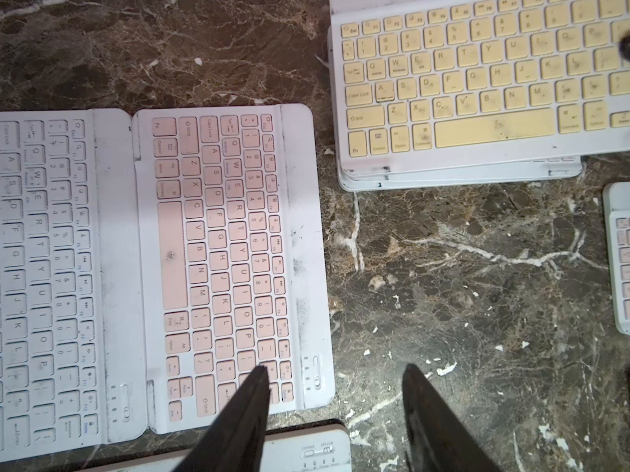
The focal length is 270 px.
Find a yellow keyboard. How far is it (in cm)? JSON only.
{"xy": [488, 71], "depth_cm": 22.4}
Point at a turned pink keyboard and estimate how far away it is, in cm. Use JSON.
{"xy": [217, 187], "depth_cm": 22.5}
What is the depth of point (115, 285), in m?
0.210
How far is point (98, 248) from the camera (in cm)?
21.0
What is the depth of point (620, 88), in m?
0.200
